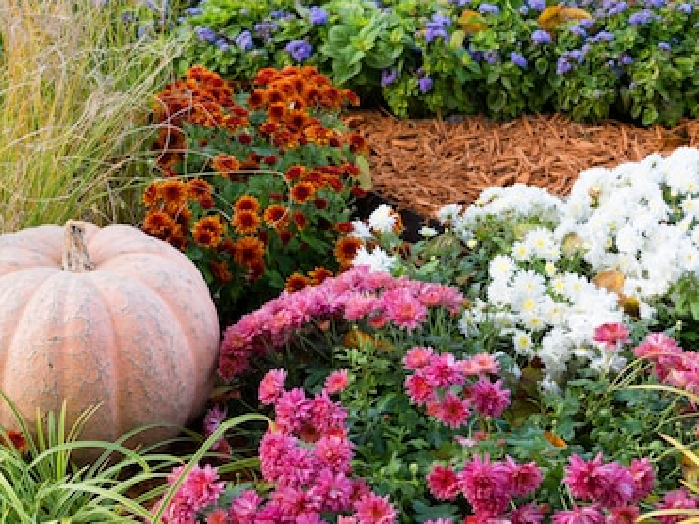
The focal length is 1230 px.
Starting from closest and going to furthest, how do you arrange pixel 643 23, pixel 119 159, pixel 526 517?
pixel 526 517 → pixel 119 159 → pixel 643 23

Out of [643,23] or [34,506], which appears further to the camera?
[643,23]

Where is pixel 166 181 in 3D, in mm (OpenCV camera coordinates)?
(-538, -236, 3593)

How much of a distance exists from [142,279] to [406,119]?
7.31ft

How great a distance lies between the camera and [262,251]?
11.6ft

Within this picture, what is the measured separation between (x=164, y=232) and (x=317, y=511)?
1.29 metres

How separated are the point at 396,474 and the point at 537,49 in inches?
110

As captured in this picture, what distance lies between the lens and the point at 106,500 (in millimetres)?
2869

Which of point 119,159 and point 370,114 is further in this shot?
point 370,114

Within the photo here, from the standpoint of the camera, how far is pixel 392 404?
286 centimetres

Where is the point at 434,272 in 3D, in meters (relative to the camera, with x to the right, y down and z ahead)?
(0.23, 0.03, 3.39)

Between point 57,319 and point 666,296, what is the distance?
1590mm

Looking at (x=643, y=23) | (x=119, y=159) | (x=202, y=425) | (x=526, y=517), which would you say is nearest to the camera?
(x=526, y=517)

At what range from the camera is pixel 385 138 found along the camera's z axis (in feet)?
16.5

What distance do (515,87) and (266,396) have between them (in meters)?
2.63

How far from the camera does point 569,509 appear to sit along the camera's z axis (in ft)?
8.56

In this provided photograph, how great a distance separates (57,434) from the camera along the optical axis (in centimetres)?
296

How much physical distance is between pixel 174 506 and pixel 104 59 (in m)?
2.42

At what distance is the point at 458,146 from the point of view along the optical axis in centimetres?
498

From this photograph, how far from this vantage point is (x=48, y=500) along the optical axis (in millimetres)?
2710

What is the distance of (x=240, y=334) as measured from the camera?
10.3ft

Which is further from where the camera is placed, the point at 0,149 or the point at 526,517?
the point at 0,149

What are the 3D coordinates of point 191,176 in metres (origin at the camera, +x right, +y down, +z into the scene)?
(-0.50, -0.27, 3.83)
